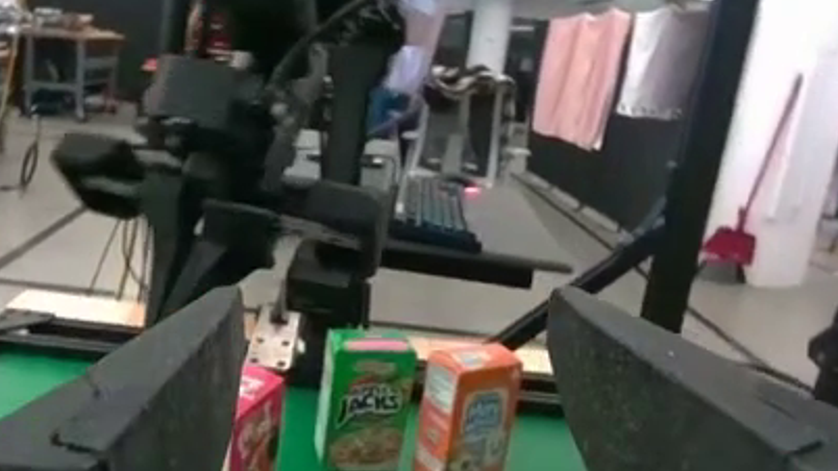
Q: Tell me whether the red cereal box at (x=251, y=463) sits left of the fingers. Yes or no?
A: yes
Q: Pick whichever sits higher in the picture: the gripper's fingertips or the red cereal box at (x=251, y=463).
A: the gripper's fingertips
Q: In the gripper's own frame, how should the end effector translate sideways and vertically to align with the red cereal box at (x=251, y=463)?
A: 73 mm left and 288 mm down
